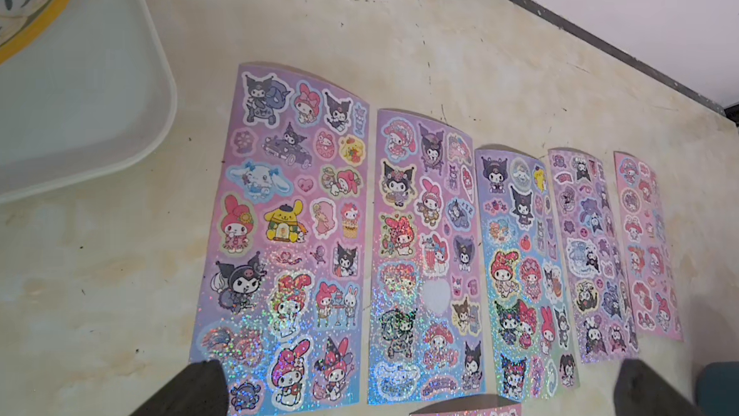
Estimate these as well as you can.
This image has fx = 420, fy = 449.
> Where would the white tray at x=116, y=153 land, bottom or top, once the image is given a quarter-turn counterclockwise?
bottom
> Where should a robot be, left or right of the white tray at x=116, y=153, to push it away from the side edge of the picture it's nearest?
left
